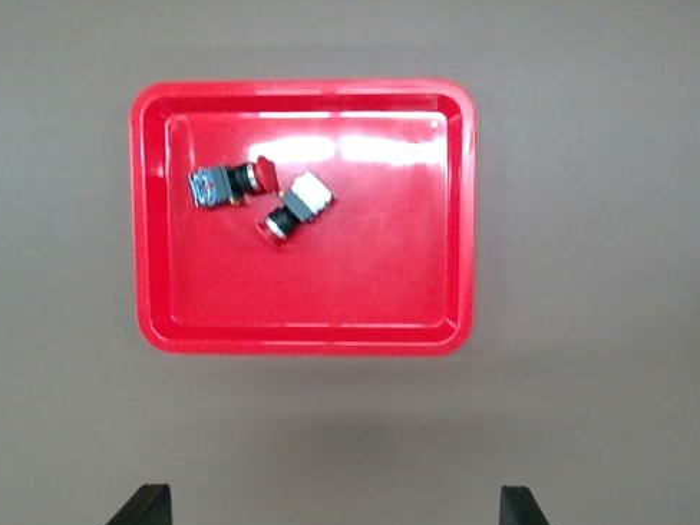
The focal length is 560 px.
The move that takes the tool tip to the red tray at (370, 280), in its own frame, is 7mm right, 34mm up and 407mm forward.
